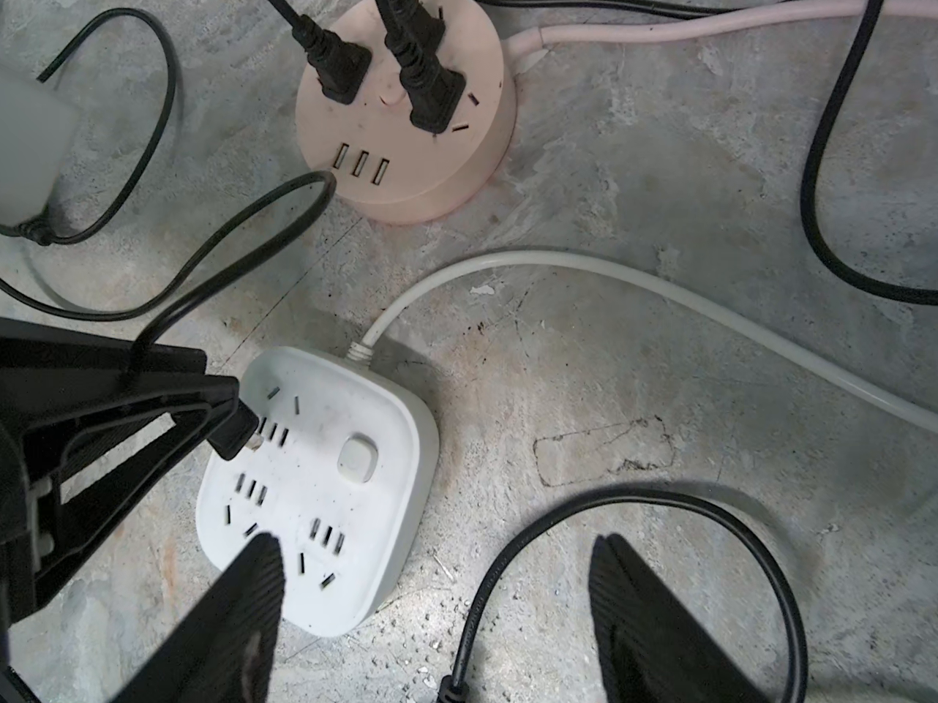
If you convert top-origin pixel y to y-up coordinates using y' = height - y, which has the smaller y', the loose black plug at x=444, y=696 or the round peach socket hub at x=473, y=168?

the loose black plug

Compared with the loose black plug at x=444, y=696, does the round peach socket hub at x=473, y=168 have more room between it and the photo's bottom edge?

yes

